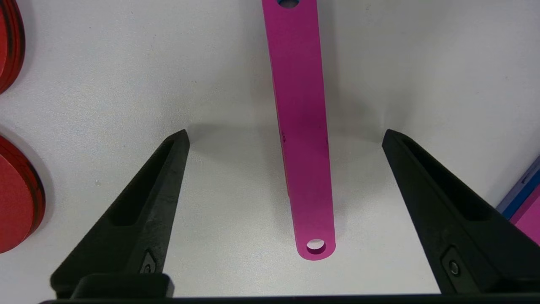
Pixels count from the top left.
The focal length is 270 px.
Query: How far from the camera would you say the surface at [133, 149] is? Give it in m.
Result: 0.129 m
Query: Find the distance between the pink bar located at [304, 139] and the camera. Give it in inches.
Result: 4.5 in
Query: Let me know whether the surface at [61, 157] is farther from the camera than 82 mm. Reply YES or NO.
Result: YES
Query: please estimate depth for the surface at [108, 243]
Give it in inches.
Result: 2.7 in
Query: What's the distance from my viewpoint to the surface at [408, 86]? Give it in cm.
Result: 11.9 cm
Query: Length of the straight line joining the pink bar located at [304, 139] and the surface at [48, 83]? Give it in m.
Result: 0.114 m
